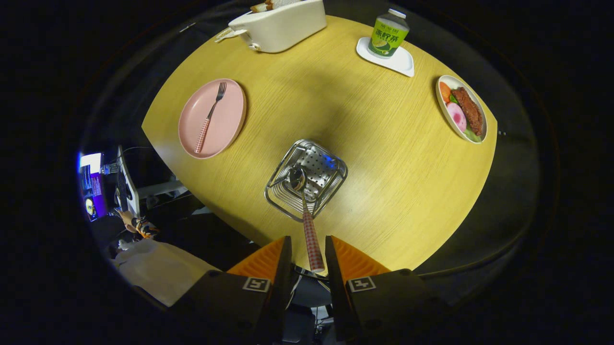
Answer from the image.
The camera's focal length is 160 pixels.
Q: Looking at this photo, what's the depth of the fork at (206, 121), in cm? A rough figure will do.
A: Roughly 28 centimetres
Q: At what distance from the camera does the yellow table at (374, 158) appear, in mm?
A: Roughly 265 millimetres
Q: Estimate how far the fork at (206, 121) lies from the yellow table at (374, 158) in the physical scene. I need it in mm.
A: Roughly 366 millimetres
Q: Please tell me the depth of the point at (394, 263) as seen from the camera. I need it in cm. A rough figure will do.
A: Roughly 29 centimetres
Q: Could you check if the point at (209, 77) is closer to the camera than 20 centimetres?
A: No
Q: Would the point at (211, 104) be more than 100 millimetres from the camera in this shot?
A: Yes
